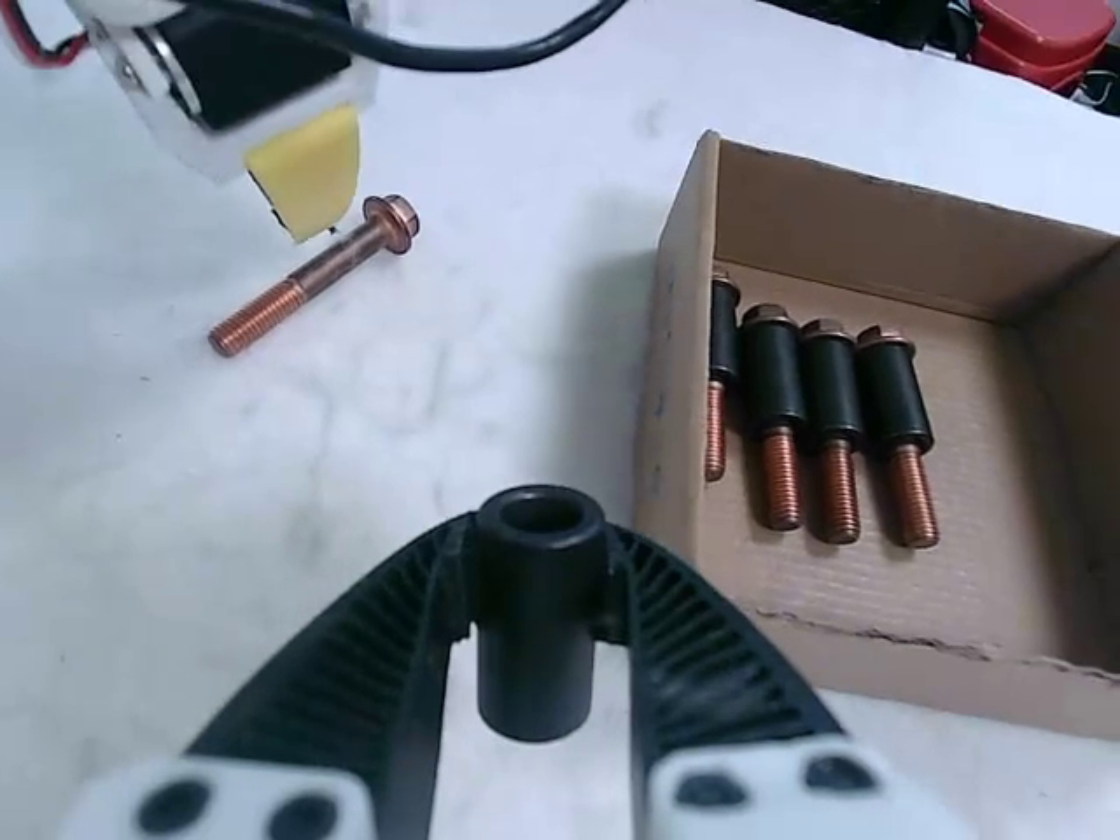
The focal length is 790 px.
- What would you say the width of the upright black sleeve is?
1: 2.0 cm 2: 4.3 cm
- 1
- Please, the length of the upright black sleeve?
1: 4.2 cm 2: 25.9 cm 3: 7.7 cm 4: 14.1 cm
- 1
- Tell me how far into the scene the upright black sleeve sits, measured from the camera.
1: 12.2 cm 2: 26.4 cm
- 1
